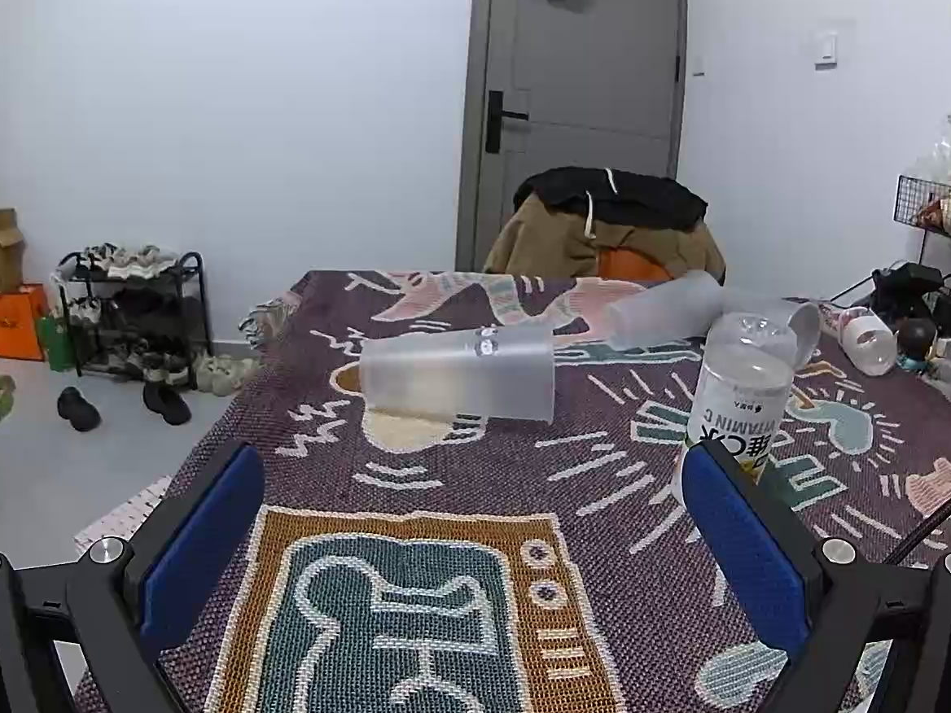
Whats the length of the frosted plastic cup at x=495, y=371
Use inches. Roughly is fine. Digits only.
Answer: 6
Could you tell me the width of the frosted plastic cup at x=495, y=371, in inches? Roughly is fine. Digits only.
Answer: 3
